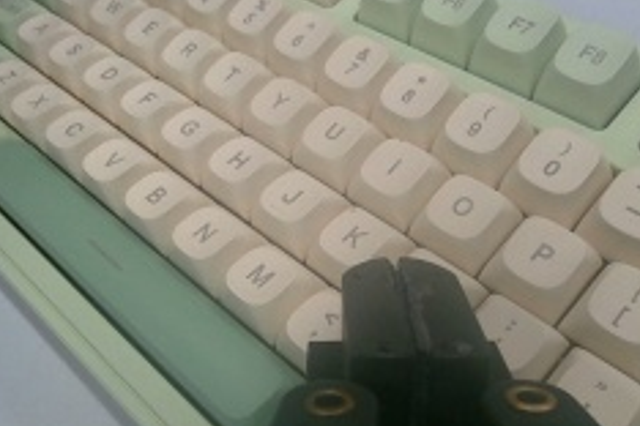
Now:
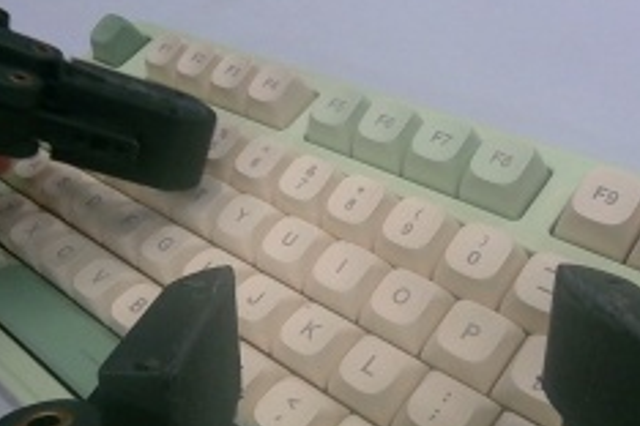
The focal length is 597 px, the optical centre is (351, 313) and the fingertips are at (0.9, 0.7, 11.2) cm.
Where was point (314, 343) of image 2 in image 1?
[357, 253]
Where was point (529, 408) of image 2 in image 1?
[605, 346]
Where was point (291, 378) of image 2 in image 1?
[329, 290]
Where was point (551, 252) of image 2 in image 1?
out of view
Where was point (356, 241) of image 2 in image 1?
[412, 140]
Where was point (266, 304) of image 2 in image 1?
[304, 205]
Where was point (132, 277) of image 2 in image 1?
[149, 163]
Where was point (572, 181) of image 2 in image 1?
out of view
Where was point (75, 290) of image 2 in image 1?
[83, 173]
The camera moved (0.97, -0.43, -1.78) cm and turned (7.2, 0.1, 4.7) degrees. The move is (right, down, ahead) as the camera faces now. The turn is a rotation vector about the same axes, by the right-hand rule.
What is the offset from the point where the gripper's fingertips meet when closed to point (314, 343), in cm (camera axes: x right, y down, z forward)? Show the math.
In image 1: (357, 253)
Lens distortion: small
Without the rotation = (357, 253) rotated by (-7.2, -0.1, -4.7) degrees = (354, 328)
Shift in x = 354 − 314 = 40 px
Pixels from centre = 354 − 351 = 3 px
Depth = (focal length × move right − pixels from centre × move ahead) / shift = (597 × 0.97 − 3 × (-1.78)) / 40 = (579.09 − (-5.34)) / 40 = 584.43 / 40 = 14.6 cm
Right of the camera = (x − centre x) × depth / focal length = (314 − 351) × 14.6 / 597 = -0.9 cm
Down from the camera = (y − centre y) × depth / focal length = (343 − 313) × 14.6 / 597 = 0.7 cm
Offset = (right, down, depth) − fingertips = (-0.9, 0.7, 14.6) − (0.9, 0.7, 11.2) = (-1.8, 0.0, 3.4) cm
Is that point where the fingertips would close? no
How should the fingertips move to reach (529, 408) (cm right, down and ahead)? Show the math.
In image 1: (605, 346)
Lens distortion: small
Without the rotation = (605, 346) rotated by (-7.2, -0.1, -4.7) degrees = (612, 401)
Shift in x = 612 − 529 = 83 px
Pixels from centre = 612 − 351 = 261 px
Depth = (focal length × move right − pixels from centre × move ahead) / shift = (597 × 0.97 − 261 × (-1.78)) / 83 = (579.09 − (-464.58)) / 83 = 1043.67 / 83 = 12.6 cm
Right of the camera = (x − centre x) × depth / focal length = (529 − 351) × 12.6 / 597 = 3.8 cm
Down from the camera = (y − centre y) × depth / focal length = (408 − 313) × 12.6 / 597 = 2.0 cm
Offset = (right, down, depth) − fingertips = (3.8, 2.0, 12.6) − (0.9, 0.7, 11.2) = (2.9, 1.3, 1.4) cm
Is that point where the fingertips would close? maybe
